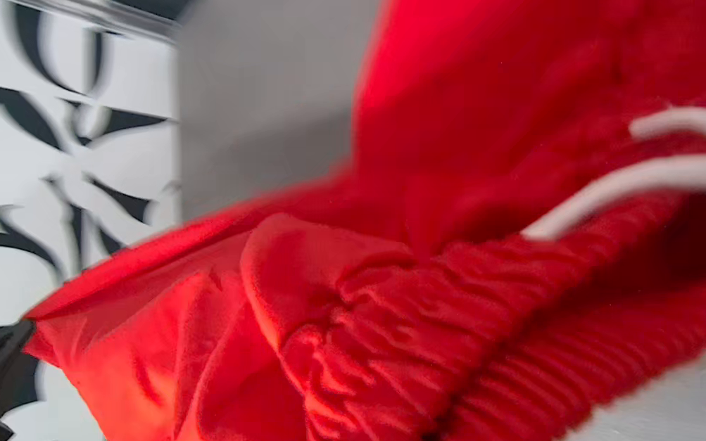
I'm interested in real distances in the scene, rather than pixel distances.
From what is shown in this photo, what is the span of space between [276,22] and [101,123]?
0.40m

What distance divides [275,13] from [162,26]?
0.38 m

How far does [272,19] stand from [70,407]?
1.991 feet

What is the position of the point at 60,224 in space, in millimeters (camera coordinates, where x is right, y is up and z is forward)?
(-450, -7, 747)

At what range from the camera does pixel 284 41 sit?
0.56 meters

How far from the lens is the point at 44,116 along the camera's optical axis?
0.75m

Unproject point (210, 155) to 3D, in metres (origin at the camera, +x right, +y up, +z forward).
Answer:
(-0.209, 0.087, 0.710)

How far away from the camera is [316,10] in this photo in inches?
20.08

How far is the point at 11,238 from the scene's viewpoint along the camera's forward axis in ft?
2.32

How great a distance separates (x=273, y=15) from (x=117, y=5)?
14.96 inches

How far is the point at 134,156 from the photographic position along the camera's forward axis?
0.83 m

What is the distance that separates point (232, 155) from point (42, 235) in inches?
13.02

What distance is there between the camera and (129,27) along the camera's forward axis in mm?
836

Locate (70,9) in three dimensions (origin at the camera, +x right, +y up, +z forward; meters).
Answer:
(-0.448, 0.313, 0.783)

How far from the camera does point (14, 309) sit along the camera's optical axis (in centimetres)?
69.7

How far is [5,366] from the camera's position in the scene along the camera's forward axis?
1.364ft

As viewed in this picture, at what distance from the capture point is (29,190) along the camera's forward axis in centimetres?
72.9
